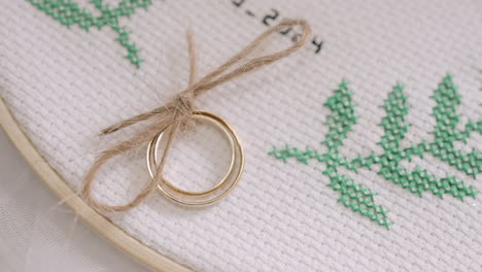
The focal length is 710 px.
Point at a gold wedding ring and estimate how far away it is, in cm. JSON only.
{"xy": [219, 185], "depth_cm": 15.2}
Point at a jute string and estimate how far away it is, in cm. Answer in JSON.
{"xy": [184, 110], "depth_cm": 15.3}
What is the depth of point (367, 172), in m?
0.156
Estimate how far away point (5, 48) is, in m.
0.160
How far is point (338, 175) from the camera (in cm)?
15.6
